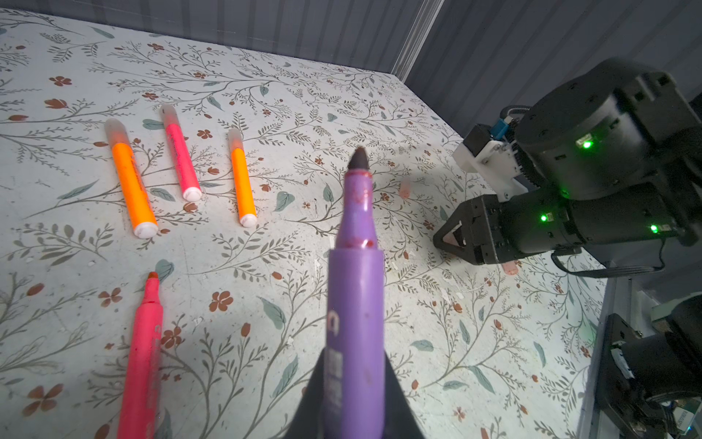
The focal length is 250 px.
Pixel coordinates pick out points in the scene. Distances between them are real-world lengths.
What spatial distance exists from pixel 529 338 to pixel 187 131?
47.1 cm

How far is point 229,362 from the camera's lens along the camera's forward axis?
17.3cm

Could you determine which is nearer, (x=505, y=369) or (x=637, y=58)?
(x=505, y=369)

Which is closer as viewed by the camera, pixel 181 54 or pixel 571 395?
pixel 571 395

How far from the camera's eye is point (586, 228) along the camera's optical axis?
0.20 m

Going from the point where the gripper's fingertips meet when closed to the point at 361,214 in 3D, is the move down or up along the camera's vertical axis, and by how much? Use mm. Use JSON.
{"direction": "up", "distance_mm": 52}

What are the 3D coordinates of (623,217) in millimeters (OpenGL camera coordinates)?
(199, 1, -180)

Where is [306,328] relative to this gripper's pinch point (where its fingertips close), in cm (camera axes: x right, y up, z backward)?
(-3.7, -3.5, -11.3)

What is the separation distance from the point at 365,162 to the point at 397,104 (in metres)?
0.62

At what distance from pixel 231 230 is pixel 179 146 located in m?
0.10

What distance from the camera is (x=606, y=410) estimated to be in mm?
274

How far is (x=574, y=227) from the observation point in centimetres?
20.9

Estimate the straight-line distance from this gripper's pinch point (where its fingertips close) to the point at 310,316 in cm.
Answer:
12.8

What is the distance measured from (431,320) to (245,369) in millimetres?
183

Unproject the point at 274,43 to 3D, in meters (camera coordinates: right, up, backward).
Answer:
(-0.170, 0.362, -0.543)

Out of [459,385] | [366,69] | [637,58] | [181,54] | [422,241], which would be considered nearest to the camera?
[459,385]

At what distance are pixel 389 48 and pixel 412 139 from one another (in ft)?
1.25

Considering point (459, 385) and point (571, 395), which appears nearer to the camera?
point (459, 385)

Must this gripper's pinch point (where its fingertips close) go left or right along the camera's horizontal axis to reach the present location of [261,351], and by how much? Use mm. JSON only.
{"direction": "left", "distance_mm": 66}

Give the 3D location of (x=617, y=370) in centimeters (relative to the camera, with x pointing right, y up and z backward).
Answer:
(33.6, -17.8, -31.1)

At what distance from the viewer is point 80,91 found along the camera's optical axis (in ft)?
0.86

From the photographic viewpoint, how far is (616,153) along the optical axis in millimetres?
154

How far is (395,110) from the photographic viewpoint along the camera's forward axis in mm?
583

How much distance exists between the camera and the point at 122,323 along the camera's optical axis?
163 millimetres

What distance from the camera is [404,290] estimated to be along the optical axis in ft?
0.89

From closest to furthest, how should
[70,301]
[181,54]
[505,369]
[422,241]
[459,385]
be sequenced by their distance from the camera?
[70,301] → [459,385] → [505,369] → [422,241] → [181,54]

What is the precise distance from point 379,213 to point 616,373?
1.142 ft
